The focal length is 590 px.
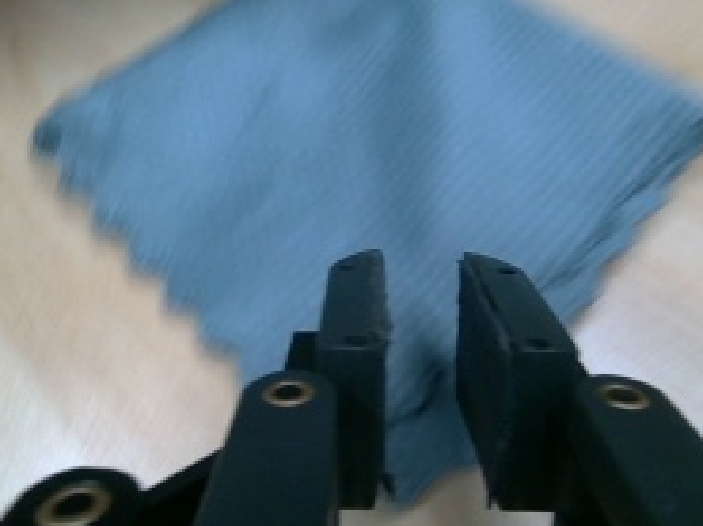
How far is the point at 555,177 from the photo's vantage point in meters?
0.140

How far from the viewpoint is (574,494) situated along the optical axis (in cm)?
7.0

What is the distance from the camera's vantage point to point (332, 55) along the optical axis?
0.165m

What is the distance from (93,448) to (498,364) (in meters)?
0.086

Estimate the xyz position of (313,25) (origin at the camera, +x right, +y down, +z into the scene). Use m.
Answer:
(-0.011, -0.067, 0.170)

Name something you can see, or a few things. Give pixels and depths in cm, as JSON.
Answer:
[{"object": "cloth", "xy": [370, 164], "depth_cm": 14.8}]

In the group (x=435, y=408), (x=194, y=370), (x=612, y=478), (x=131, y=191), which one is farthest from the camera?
(x=131, y=191)

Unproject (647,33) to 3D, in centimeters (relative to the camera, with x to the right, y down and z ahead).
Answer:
(8.3, -6.5, 16.5)

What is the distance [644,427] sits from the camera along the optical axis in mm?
62

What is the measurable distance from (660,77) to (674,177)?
0.030 metres

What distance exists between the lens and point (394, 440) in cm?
10.1

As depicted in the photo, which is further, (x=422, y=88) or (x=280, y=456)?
(x=422, y=88)

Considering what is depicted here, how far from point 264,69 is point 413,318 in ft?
0.296

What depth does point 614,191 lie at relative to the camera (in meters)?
0.137

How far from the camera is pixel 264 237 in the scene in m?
0.140

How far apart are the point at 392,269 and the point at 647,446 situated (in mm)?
69

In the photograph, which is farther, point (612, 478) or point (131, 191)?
point (131, 191)

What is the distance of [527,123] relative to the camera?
149 mm
